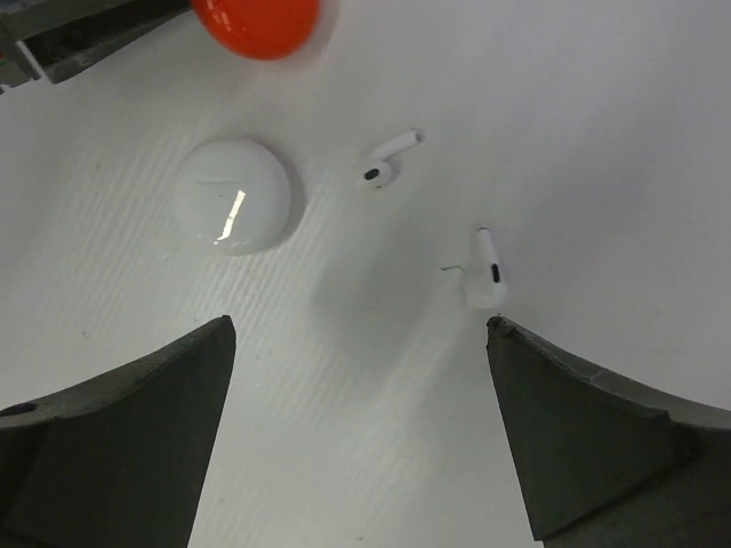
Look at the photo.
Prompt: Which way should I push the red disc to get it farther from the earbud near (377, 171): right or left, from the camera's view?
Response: left

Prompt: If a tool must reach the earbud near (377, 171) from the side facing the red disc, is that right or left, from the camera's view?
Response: left

